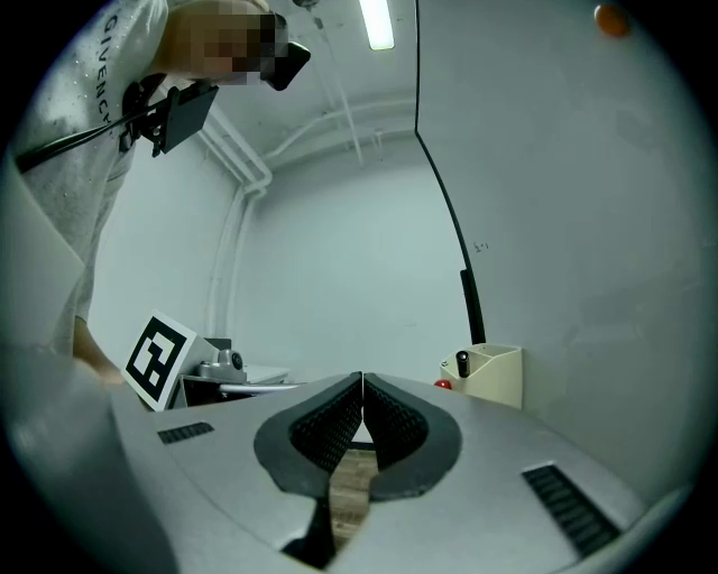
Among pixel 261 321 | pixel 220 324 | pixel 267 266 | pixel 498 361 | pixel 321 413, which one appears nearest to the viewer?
pixel 321 413

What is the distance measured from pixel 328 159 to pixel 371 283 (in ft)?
6.799

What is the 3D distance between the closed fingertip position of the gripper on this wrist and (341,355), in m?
1.460

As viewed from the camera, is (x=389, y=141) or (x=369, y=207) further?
(x=389, y=141)

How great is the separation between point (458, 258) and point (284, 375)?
6.168 ft

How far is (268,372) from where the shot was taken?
1237mm

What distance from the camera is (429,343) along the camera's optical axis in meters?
1.315

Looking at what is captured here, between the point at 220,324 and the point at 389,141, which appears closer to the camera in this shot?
the point at 220,324

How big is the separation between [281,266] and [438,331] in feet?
5.740

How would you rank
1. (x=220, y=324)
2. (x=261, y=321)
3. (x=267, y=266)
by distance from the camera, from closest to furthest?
(x=220, y=324), (x=261, y=321), (x=267, y=266)

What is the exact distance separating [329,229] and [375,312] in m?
1.043

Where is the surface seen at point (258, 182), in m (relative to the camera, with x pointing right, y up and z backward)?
(-1.267, 1.299, -1.734)

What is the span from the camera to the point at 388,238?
1634 mm

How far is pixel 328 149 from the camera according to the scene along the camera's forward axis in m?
2.176

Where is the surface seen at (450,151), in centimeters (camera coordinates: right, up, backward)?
(21.8, 32.6, -31.9)

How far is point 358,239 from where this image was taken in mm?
1702

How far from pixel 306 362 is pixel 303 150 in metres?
2.707

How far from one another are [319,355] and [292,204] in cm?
192.3

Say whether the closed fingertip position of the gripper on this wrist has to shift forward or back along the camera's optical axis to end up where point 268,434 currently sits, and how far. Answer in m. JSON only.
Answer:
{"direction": "back", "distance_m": 0.049}

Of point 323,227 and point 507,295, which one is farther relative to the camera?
point 323,227

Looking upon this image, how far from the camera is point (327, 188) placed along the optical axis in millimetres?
2005

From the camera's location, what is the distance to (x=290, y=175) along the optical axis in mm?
2284

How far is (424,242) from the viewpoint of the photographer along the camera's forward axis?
1.544 metres

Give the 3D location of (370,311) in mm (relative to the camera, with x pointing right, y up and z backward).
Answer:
(92, -221, -1490)

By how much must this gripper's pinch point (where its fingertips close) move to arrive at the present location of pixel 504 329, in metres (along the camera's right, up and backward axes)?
(0.250, -0.019, -0.126)

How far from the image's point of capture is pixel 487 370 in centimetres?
18.3

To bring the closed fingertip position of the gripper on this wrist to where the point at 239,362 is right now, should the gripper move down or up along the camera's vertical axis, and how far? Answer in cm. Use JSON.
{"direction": "down", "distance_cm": 2.7}
